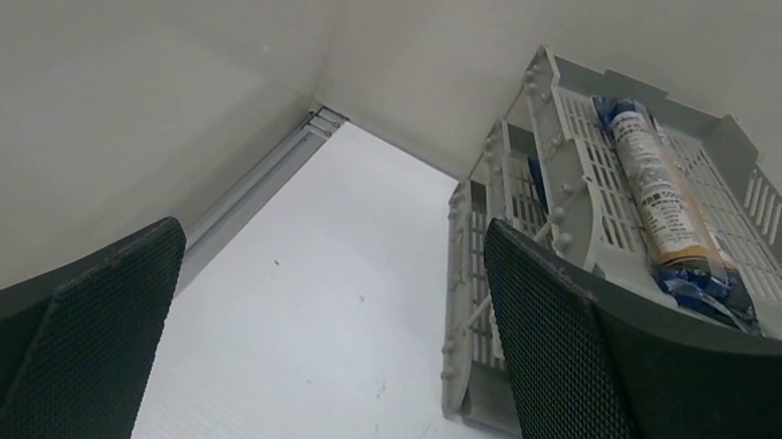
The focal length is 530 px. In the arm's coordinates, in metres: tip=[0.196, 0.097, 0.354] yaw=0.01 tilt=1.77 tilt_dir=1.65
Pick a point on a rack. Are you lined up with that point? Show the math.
Rack: at (473, 359)
Spot straight below the gripper: below the picture
Offset right in the picture ≈ 0.218 m
Offset up in the picture ≈ 0.173 m
Picture right, in the arm's axes = (cos(yaw), sin(yaw)) = (cos(0.01), sin(0.01)) = (1.000, 0.010)
Picture up, in the arm's axes = (-sin(yaw), cos(yaw)) = (-0.010, 1.000)
Move = offset right * picture right + offset up * picture up = 0.218 * (1.000, 0.010) + 0.173 * (-0.010, 1.000) = (0.216, 0.175) m
Target = tip + move = (0.196, 0.097) + (0.216, 0.175) = (0.412, 0.272) m
Length of the move = sqrt(0.216^2 + 0.175^2) = 0.278 m
Lined up (within 0.02 m)? 0.278 >= 0.02, so no
